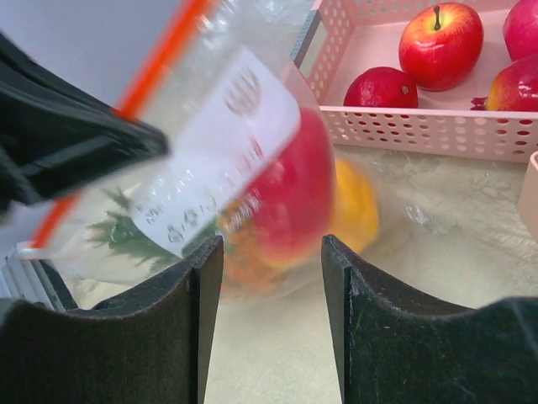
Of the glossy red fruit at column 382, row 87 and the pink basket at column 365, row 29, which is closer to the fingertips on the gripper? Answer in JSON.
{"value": "glossy red fruit"}
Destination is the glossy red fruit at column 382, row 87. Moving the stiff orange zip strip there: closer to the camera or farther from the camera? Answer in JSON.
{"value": "farther"}
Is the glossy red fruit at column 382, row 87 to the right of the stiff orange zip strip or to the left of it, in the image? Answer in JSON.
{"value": "right"}
